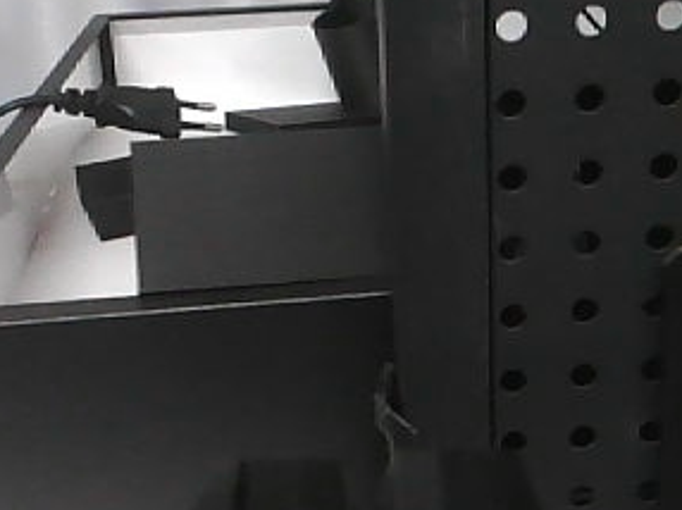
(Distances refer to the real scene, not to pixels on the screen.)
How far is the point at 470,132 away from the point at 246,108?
398 mm

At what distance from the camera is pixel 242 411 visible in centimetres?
29.8

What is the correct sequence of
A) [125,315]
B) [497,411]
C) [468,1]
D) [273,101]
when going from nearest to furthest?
[468,1]
[497,411]
[125,315]
[273,101]

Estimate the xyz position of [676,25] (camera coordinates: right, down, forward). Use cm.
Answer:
(6.7, -4.6, 23.1)

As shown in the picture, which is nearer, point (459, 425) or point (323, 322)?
point (459, 425)

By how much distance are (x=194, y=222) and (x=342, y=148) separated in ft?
0.141

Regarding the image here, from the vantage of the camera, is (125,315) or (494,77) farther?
(125,315)

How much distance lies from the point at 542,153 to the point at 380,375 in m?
0.082

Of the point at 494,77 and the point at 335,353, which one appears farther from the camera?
the point at 335,353

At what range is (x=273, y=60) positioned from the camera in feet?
2.090

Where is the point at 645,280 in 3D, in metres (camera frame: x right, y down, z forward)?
(0.066, 0.005, 0.252)

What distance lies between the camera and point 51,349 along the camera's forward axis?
0.289 metres

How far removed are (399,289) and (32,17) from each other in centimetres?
79.0

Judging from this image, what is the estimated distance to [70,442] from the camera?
0.299 m

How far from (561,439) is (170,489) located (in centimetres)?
10.4

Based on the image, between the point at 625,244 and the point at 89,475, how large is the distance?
0.149 metres

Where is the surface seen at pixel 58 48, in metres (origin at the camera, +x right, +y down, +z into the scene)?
(-0.234, -0.172, 0.978)

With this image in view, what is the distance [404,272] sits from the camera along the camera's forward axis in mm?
249

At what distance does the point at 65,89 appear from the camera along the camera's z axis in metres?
0.498

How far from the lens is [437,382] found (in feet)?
0.851

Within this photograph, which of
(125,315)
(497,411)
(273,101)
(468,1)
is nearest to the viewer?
(468,1)

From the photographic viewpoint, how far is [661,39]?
0.760ft

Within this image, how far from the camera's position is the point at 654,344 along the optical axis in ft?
0.847
